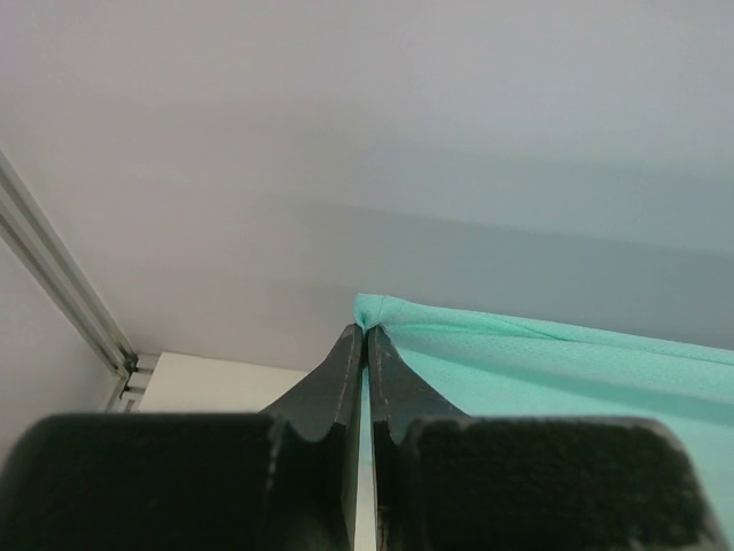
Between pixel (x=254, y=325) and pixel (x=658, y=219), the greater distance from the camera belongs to pixel (x=254, y=325).
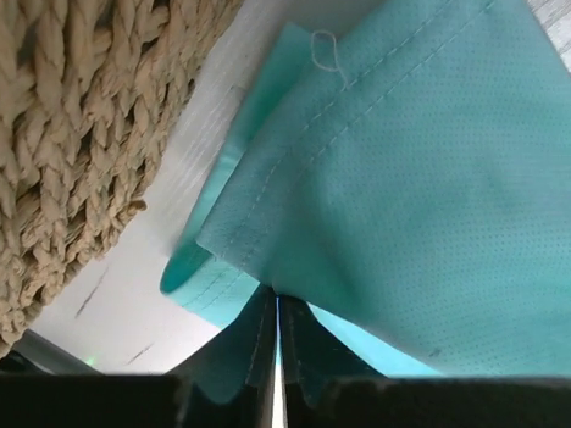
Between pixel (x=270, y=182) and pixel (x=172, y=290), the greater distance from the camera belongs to pixel (x=172, y=290).
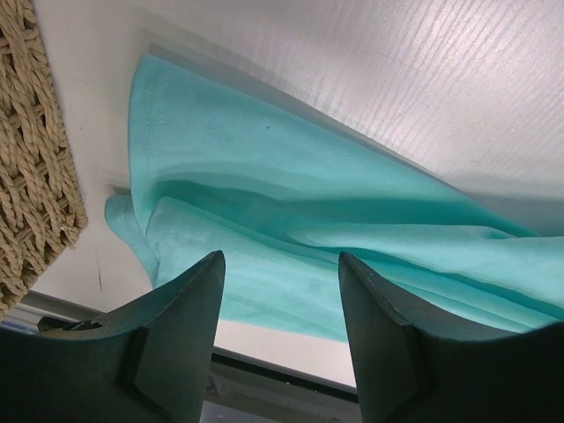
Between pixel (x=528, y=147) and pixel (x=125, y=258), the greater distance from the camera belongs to pixel (x=125, y=258).
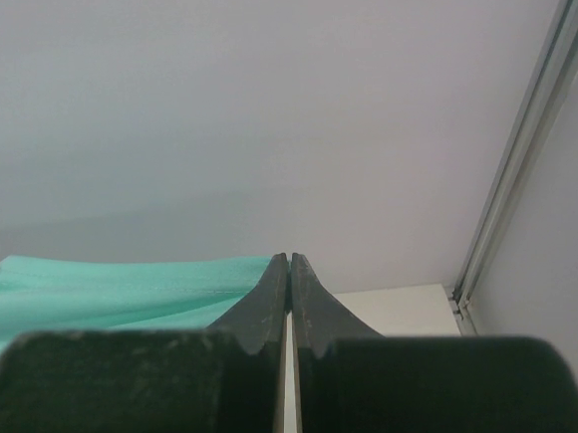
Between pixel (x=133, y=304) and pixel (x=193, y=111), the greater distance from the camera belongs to pixel (x=193, y=111).
